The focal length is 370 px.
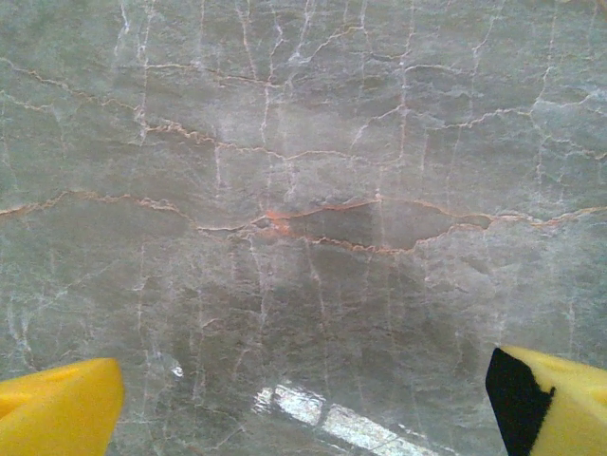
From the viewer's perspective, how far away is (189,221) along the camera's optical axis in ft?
0.42

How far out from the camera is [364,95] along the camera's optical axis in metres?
0.12

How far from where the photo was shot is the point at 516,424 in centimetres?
8.3

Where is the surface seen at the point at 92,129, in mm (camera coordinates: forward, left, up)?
(132, 74, 35)

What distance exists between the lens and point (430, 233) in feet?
0.40

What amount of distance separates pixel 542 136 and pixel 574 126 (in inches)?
0.41

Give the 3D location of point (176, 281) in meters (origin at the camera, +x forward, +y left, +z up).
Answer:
(0.130, 0.042, -0.018)

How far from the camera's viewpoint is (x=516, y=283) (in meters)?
0.12

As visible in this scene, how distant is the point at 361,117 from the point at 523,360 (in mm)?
84

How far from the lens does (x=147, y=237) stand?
13.1cm

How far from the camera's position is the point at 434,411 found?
0.403ft

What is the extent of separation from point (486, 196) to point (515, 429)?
69 millimetres

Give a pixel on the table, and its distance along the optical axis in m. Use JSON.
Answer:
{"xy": [303, 143], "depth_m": 0.126}

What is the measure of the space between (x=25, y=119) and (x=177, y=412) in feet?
0.39

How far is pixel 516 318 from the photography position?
0.396ft
